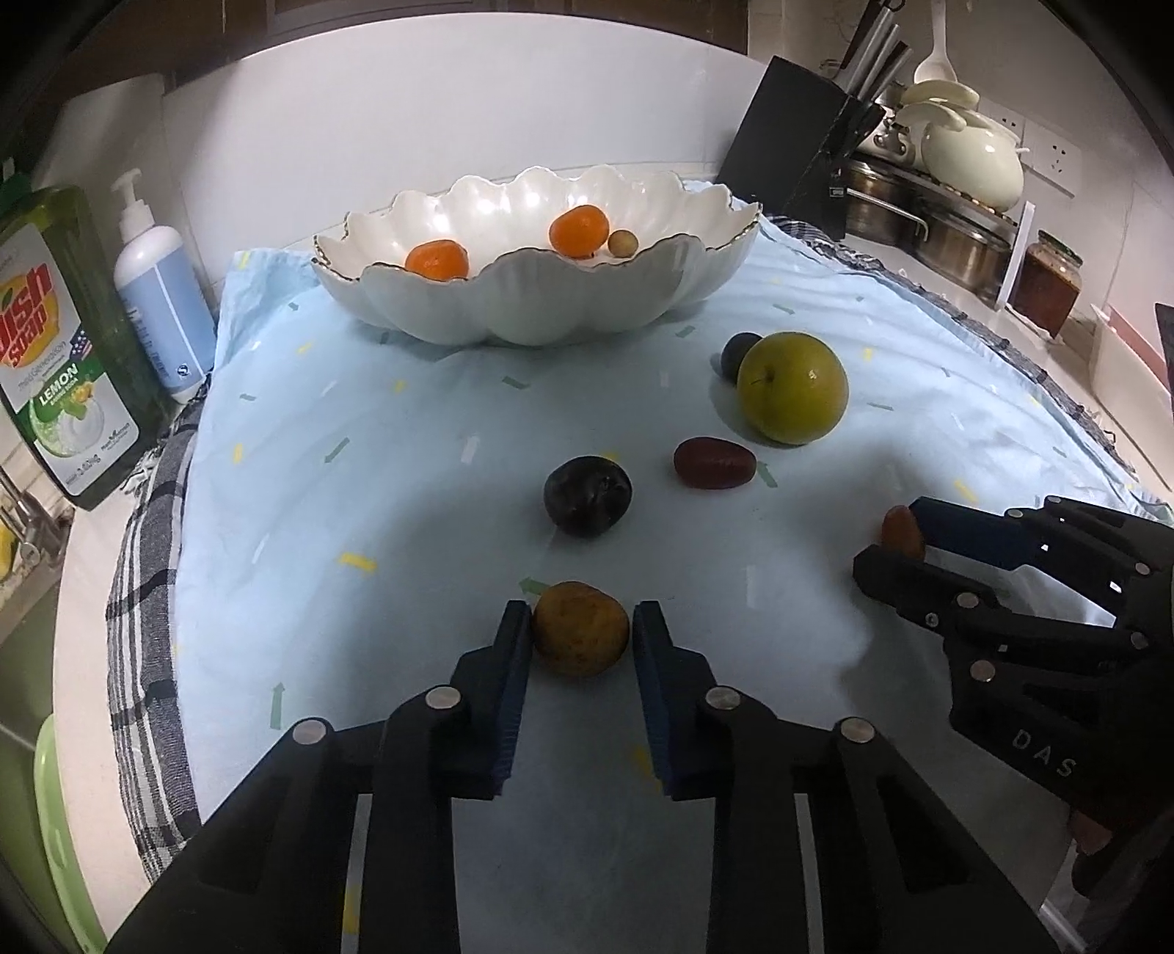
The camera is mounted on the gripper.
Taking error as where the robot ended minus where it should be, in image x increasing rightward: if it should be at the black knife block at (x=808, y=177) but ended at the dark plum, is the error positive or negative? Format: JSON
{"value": "negative"}
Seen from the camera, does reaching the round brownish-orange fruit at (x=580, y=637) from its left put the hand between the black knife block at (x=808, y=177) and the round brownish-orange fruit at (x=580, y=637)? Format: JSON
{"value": "no"}
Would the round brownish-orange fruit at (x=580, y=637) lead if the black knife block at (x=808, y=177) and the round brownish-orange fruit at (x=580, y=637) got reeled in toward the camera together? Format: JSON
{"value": "yes"}
